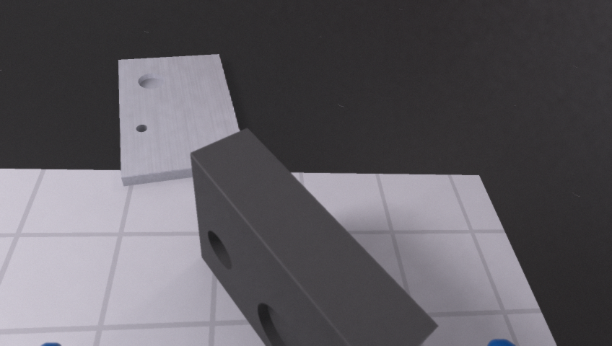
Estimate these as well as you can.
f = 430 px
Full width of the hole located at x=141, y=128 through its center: 0.7 cm
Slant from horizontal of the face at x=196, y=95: 0 degrees
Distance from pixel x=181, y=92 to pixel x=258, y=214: 18.2 cm
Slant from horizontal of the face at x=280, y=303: 90 degrees
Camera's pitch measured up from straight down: 41 degrees
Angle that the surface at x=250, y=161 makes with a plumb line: 90 degrees
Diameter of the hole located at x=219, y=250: 2.1 cm
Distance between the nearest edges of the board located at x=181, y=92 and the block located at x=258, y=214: 4.6 cm
